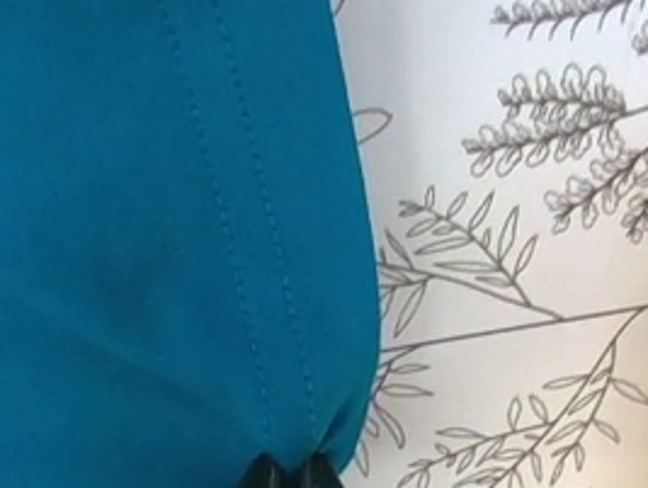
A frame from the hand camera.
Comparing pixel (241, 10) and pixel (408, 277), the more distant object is pixel (408, 277).
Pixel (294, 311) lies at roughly 145 mm from the camera.
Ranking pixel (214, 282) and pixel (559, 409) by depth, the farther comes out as pixel (559, 409).
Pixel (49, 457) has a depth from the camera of 148 mm.
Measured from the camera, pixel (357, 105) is 144 mm away.
